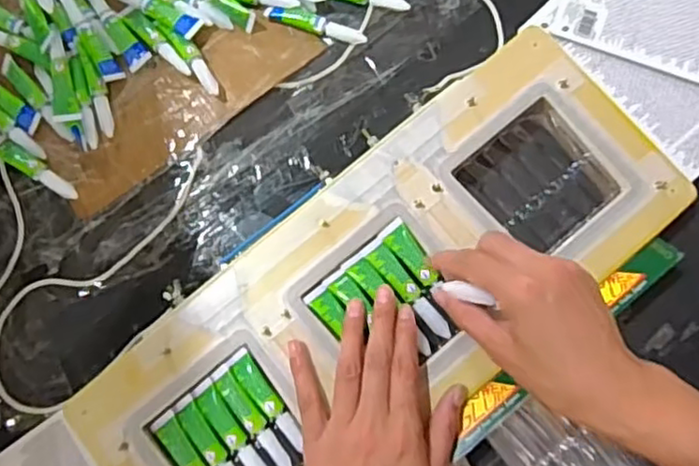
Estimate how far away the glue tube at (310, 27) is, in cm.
52.6
